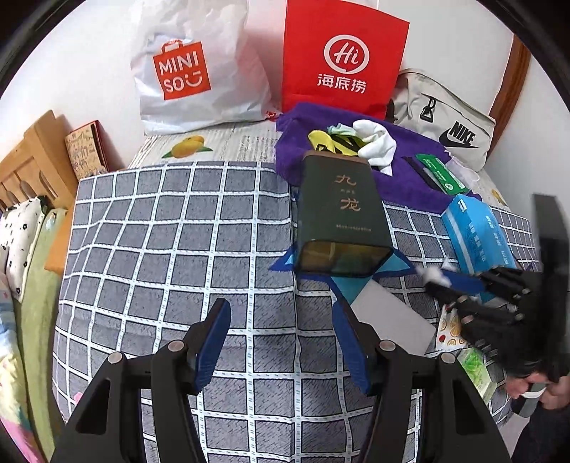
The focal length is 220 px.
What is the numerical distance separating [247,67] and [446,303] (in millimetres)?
414

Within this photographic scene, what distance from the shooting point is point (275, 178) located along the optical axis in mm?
265

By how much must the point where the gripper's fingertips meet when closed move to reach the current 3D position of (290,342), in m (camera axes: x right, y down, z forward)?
(0.007, 0.042, 0.037)

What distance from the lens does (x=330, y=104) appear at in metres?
0.365

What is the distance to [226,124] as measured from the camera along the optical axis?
358 mm

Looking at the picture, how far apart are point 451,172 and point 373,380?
42.9 centimetres

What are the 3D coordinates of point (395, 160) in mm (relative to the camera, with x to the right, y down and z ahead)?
(204, -156, 331)

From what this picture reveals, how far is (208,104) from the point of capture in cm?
28.5

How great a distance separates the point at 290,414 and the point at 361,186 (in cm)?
21.2

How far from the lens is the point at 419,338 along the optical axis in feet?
0.459

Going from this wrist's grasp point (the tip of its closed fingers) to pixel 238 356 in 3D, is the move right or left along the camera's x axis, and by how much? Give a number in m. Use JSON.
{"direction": "left", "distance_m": 0.035}

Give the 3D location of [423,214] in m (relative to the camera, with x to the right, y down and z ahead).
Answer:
(0.208, -0.048, 0.270)

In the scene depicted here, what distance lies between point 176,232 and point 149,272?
0.179 feet

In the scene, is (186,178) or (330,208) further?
(186,178)

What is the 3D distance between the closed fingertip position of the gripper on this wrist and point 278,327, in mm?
55

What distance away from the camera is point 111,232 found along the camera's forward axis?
0.714 ft

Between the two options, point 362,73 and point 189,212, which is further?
point 362,73

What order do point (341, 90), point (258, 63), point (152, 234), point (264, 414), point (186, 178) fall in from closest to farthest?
1. point (264, 414)
2. point (152, 234)
3. point (186, 178)
4. point (258, 63)
5. point (341, 90)

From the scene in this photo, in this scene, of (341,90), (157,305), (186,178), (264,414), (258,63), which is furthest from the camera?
(341,90)

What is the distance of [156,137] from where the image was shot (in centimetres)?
34.0

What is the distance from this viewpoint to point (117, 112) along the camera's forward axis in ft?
1.315

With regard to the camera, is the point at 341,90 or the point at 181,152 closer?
the point at 181,152

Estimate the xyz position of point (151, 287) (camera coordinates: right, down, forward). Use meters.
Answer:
(-0.132, 0.041, 0.191)

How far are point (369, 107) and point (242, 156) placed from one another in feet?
0.953

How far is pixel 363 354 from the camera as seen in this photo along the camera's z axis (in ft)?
0.231

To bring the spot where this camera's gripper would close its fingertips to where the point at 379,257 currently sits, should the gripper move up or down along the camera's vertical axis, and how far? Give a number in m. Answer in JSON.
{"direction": "up", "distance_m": 0.026}

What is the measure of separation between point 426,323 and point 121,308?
284 millimetres
